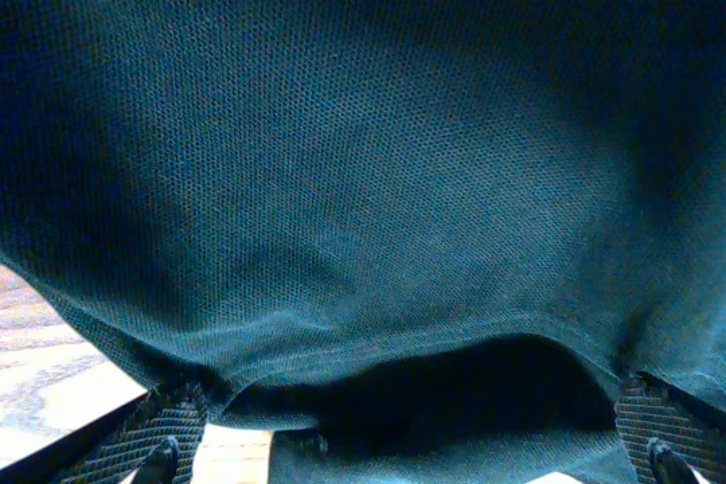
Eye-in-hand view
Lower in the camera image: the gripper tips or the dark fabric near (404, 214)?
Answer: the gripper tips
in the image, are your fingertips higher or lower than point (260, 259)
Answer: lower
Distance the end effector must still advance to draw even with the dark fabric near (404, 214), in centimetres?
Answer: 1.8 cm
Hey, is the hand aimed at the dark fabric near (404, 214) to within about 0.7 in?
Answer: no
